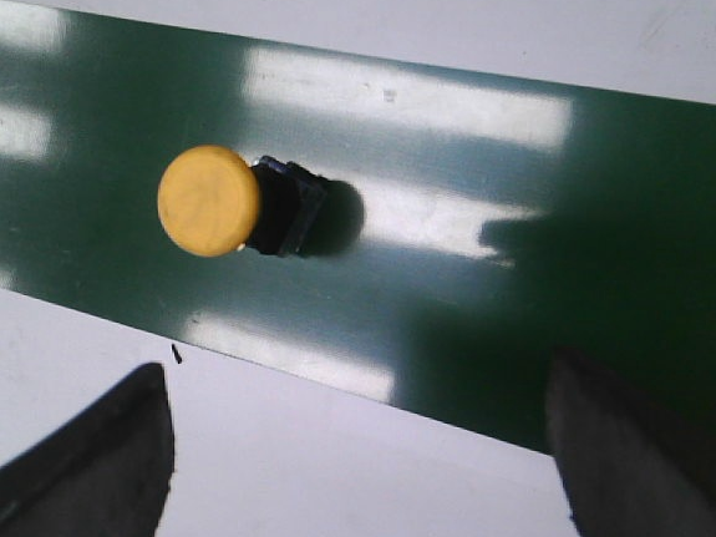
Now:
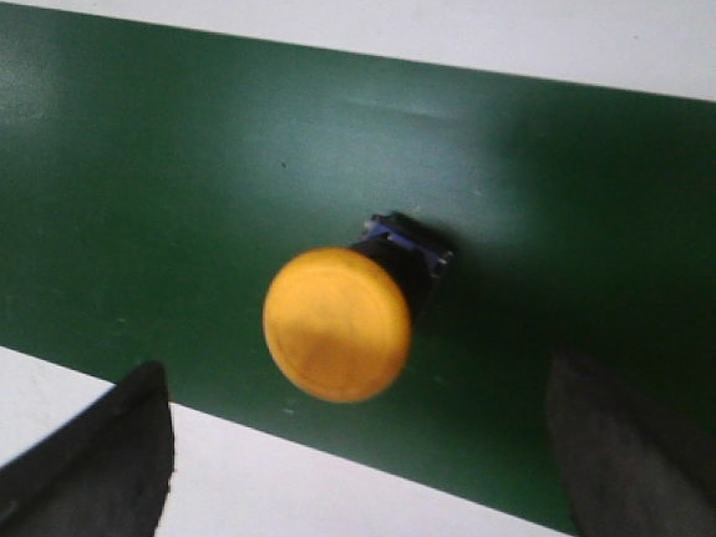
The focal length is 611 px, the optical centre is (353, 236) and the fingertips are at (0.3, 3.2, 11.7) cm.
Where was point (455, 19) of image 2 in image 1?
[384, 35]
